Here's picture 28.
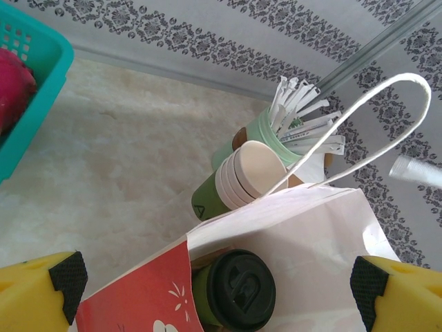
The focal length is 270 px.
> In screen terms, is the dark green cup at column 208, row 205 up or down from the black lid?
up
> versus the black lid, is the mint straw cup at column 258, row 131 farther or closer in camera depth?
farther
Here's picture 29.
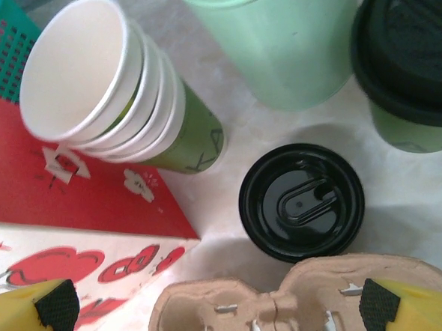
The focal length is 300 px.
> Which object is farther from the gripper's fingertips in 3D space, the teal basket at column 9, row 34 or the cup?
the teal basket
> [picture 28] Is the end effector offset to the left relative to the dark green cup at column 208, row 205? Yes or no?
no
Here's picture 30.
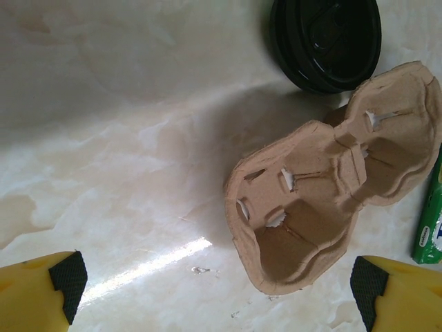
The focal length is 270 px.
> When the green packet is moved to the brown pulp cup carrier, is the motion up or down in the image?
up
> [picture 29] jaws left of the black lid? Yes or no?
yes
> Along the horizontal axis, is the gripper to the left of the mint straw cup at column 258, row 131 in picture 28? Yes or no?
yes
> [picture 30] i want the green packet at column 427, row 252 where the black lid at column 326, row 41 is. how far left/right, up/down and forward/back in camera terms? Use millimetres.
left by 151 mm, up by 188 mm, back by 96 mm
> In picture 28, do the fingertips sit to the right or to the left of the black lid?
left
